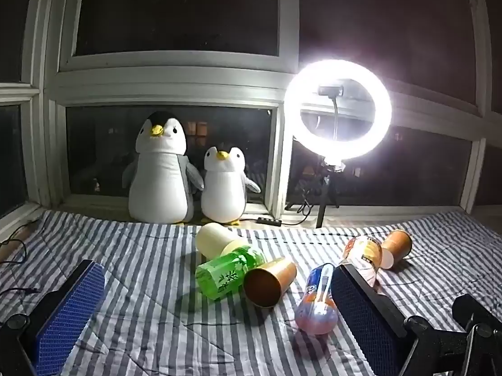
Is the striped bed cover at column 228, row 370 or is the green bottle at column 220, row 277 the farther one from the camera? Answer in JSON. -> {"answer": "green bottle"}
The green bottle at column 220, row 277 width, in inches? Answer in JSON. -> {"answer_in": 2.5}
